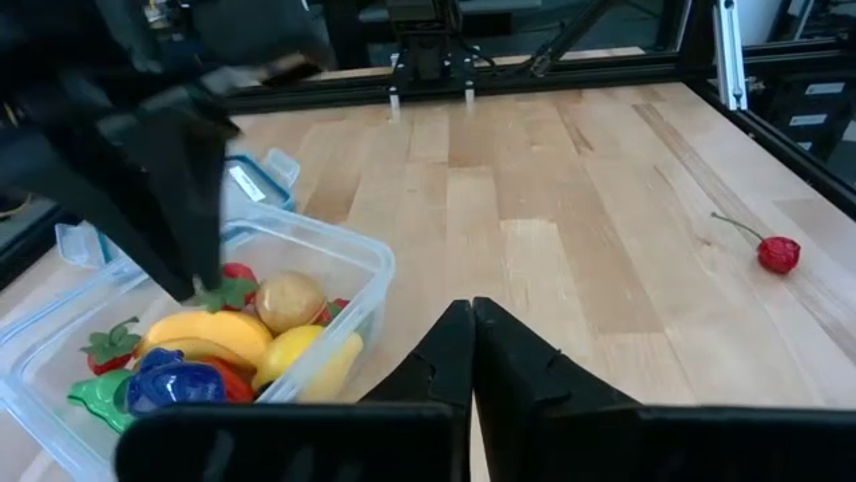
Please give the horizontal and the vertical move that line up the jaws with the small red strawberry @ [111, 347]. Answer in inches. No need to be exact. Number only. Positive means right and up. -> [-8, -3]
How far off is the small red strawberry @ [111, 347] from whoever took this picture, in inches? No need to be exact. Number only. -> 10
